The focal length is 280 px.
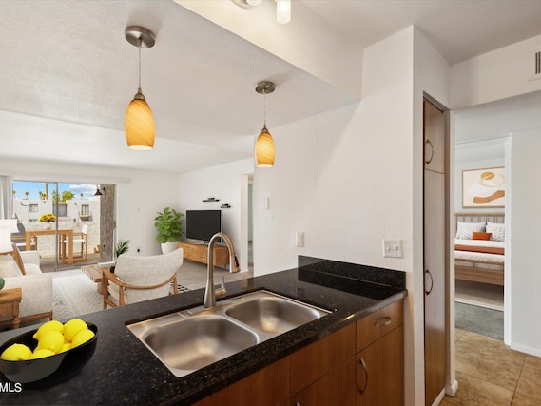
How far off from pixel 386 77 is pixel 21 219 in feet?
25.0

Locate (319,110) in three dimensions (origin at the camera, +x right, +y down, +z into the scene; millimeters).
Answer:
(356, -673, 2054)

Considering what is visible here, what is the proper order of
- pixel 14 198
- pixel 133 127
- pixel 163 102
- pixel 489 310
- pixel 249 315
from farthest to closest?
pixel 14 198, pixel 489 310, pixel 163 102, pixel 249 315, pixel 133 127

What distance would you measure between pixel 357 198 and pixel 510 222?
79.6 inches

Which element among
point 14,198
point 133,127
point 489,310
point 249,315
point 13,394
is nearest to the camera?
point 13,394

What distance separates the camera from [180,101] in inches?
73.4

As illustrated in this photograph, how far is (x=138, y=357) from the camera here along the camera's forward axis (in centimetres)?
89

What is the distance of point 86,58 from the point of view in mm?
1303

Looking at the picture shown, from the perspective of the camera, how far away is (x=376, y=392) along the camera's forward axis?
1.44 meters

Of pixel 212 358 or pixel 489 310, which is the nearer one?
pixel 212 358

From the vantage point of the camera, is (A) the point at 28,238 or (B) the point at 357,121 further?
(A) the point at 28,238

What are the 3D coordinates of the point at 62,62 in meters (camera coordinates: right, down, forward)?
(-1.03, -0.69, 1.32)

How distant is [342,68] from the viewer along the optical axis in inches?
67.1

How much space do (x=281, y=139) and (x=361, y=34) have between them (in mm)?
967

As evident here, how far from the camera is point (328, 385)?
115 centimetres

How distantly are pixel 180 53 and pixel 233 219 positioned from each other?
5059 millimetres

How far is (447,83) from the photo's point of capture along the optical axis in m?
2.10

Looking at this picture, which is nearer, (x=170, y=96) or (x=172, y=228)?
(x=170, y=96)

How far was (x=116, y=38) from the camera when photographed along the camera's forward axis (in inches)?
45.8

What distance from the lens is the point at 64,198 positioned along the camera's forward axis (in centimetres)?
637

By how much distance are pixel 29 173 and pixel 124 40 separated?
626 centimetres

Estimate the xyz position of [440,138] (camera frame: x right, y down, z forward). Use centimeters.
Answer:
(122, -47, 207)

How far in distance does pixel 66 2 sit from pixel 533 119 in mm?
3233
